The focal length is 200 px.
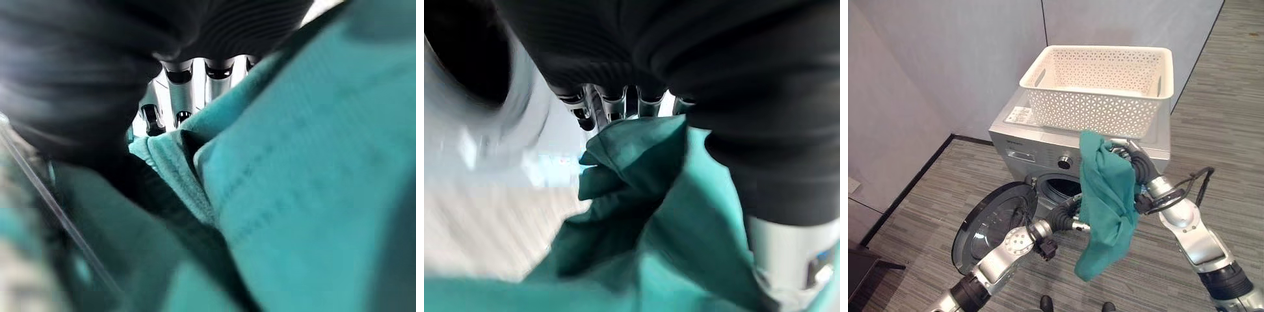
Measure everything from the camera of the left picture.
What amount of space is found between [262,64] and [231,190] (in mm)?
46

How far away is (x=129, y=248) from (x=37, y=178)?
0.154 feet

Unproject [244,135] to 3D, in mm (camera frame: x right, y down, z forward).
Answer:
(14, -9, 61)

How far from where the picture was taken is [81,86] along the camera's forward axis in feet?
0.23

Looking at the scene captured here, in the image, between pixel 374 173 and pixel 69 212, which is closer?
pixel 374 173

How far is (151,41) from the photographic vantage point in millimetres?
52

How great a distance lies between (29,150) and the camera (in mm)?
91

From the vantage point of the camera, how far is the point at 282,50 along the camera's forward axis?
0.06 metres

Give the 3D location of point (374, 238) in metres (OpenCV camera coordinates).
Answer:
(0.033, 0.014, 0.038)

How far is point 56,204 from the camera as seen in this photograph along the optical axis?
7.0 centimetres

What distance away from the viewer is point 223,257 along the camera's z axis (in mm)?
57

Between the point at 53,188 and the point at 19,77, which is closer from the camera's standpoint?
the point at 19,77

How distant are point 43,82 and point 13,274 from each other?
0.06 m

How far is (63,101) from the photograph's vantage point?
73 mm

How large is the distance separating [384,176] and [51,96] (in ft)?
0.31

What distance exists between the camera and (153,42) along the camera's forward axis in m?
0.05

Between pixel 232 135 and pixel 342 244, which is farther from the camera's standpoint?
pixel 232 135

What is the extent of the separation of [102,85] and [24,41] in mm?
26

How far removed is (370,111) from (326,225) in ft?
0.09

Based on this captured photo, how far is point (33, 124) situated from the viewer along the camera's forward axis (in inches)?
3.02

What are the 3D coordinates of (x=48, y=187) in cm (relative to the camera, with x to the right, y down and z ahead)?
(-5.4, 0.8, 7.4)
